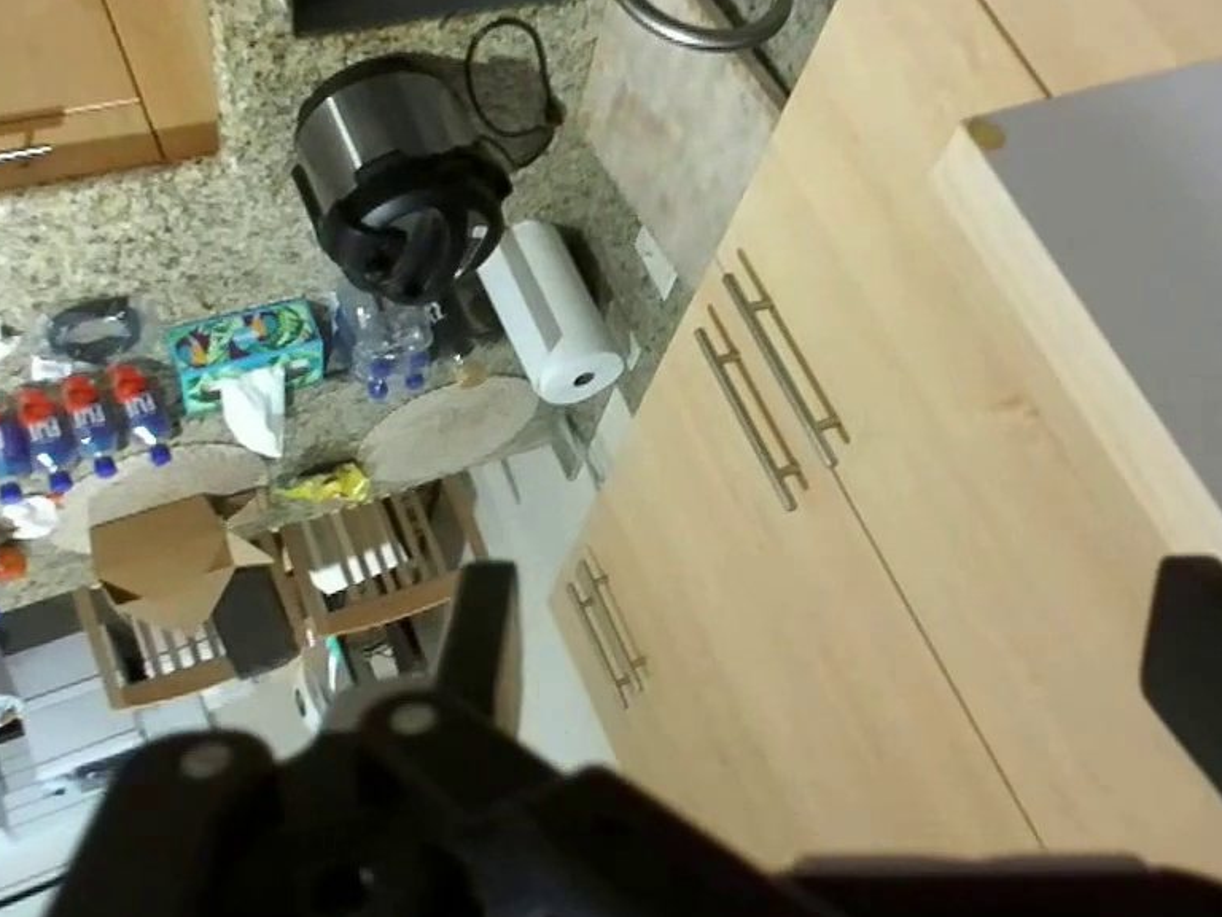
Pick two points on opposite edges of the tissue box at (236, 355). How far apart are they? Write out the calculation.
True span ~ 22.4 cm
Edge pixels: (177, 373), (319, 332)
Span in the image = sqrt((319 - 177)**2 + (373 - 332)**2) = 148 px
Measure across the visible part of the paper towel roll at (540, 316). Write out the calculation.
True span ~ 14.4 cm
Edge pixels: (508, 333), (587, 292)
Span in the image = sqrt((587 - 508)**2 + (333 - 292)**2) = 89 px
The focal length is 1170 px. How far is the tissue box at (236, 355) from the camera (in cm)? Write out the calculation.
Depth = focal length * true span / span in the image = 1170 * 22.4 / 148 = 177.1 cm
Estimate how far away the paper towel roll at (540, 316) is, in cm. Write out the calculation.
Depth = focal length * true span / span in the image = 1170 * 14.4 / 89 = 189.3 cm
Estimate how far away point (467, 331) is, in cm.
190.8
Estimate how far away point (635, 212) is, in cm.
162.8
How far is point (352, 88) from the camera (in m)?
1.462
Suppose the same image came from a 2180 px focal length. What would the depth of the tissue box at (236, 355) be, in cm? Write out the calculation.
Depth = focal length * true span / span in the image = 2180 * 22.4 / 148 = 329.9 cm
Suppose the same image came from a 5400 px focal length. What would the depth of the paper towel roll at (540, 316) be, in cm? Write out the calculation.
Depth = focal length * true span / span in the image = 5400 * 14.4 / 89 = 873.7 cm
